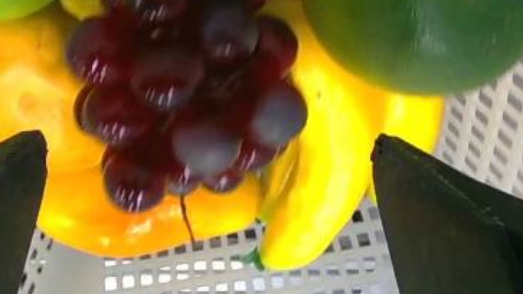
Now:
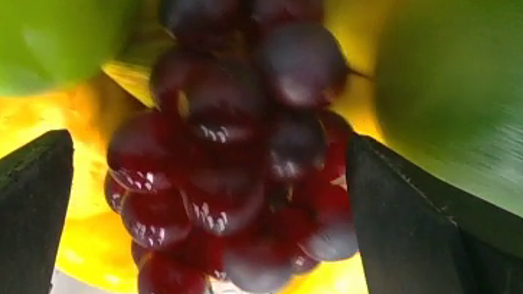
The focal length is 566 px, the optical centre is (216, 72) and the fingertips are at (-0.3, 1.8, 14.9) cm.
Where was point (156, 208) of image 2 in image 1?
[113, 104]
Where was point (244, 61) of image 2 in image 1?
out of view
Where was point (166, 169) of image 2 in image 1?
[116, 61]
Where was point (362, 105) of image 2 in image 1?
[301, 21]
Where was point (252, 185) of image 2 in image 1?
[192, 65]
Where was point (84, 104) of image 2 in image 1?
[50, 41]
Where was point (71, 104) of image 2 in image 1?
[38, 43]
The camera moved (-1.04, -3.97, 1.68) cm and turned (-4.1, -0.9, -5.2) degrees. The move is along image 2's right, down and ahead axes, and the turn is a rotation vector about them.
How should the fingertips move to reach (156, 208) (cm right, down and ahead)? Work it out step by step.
In image 1: (113, 104)
Lens distortion: small
Corrected for the turn = (113, 104) rotated by (4.1, 0.9, 5.2) degrees = (122, 54)
Parallax in y = 54 - 208 = -154 px
Pixels from centre = 54 - 72 = -18 px
Depth = (focal length * move down - pixels from centre * move ahead) / parallax = (566 * (-3.97) - (-18) * 1.68) / (-154) = (-2247.02 - (-30.24)) / (-154) = -2216.78 / (-154) = 14.4 cm
Right of the camera = (x - centre x) * depth / focal length = (156 - 216) * 14.4 / 566 = -1.5 cm
Down from the camera = (y - centre y) * depth / focal length = (208 - 72) * 14.4 / 566 = 3.5 cm
From the fingertips = (right, down, depth) - fingertips = (-1.5, 3.5, 14.4) - (-0.3, 1.8, 14.9) = (-1.2, 1.7, -0.5) cm
Would closing now pinch that exact spot? yes
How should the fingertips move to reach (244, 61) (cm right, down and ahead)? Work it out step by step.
In image 1: out of view, so can't triangulate
Estimated depth ~ 13.6 cm
Right of the camera = (x - centre x) * depth / focal length = (244 - 216) * 13.6 / 566 = 0.7 cm
Down from the camera = (y - centre y) * depth / focal length = (61 - 72) * 13.6 / 566 = -0.3 cm
From the fingertips = (right, down, depth) - fingertips = (0.7, -0.3, 13.6) - (-0.3, 1.8, 14.9) = (1.0, -2.1, -1.3) cm
Would closing now pinch that exact spot? no
